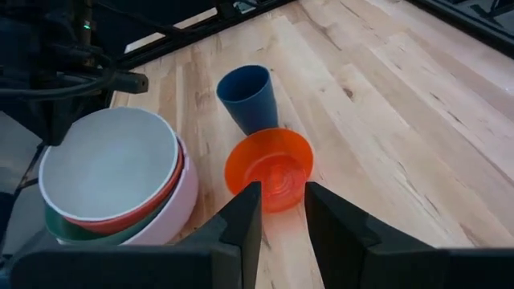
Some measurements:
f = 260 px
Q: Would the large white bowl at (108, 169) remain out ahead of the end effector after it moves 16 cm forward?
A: yep
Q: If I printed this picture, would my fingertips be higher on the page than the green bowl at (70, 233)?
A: yep
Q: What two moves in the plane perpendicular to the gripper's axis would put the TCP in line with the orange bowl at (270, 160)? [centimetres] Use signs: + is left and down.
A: -0.7, +10.1
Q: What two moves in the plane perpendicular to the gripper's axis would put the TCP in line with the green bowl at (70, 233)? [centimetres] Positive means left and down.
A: +22.2, +13.8
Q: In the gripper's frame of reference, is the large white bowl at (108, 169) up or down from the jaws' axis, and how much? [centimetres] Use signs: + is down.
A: +9.8
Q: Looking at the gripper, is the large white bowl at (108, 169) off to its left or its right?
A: left
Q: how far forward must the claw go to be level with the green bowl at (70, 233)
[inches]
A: 5.6
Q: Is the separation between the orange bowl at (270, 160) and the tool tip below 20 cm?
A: nope
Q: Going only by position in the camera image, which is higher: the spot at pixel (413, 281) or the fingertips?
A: the fingertips
